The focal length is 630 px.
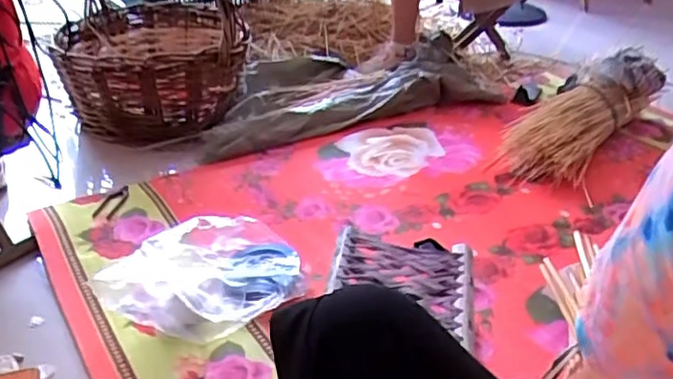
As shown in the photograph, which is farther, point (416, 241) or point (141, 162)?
point (141, 162)

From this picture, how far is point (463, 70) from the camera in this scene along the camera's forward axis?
214.4cm

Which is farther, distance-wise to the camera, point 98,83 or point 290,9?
point 290,9

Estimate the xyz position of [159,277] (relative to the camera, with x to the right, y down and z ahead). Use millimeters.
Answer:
(-294, 146, 1030)

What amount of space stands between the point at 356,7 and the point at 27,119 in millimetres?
1397

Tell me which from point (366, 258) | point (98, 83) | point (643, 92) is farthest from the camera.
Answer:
point (643, 92)

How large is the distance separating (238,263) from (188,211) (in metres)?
0.257

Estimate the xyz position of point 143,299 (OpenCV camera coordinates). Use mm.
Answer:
(-320, 182, 1024)

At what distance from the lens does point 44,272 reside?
1.141 m

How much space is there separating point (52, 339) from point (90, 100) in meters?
0.682

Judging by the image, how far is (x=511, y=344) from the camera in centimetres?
109.6

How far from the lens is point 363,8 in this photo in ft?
7.398

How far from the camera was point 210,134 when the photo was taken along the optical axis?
153.2cm

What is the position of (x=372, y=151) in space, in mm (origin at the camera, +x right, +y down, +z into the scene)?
(93, -100, 1649)

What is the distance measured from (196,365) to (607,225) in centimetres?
94.7

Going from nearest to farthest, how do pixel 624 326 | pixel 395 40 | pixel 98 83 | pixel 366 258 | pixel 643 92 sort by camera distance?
pixel 624 326, pixel 366 258, pixel 98 83, pixel 643 92, pixel 395 40

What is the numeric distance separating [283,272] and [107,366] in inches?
13.19

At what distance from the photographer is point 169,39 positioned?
1853 mm

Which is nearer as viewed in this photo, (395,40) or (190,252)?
(190,252)

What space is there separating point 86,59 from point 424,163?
2.843 ft

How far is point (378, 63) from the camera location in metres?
2.059

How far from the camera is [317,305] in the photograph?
20.33 inches

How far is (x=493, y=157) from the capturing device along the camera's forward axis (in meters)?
1.651
